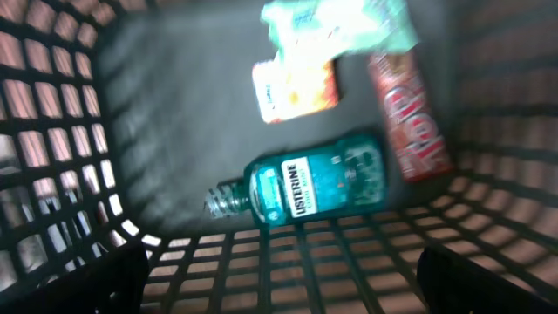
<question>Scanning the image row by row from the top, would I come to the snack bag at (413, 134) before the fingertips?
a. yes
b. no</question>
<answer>a</answer>
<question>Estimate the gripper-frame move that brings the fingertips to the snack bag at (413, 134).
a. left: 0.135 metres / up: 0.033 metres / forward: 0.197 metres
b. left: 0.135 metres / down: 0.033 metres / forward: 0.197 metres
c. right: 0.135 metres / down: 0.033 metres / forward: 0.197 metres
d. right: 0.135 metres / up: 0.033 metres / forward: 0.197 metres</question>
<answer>c</answer>
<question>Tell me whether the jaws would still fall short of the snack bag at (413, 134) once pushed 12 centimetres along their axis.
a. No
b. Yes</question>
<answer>b</answer>
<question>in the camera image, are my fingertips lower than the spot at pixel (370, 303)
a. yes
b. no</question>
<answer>b</answer>
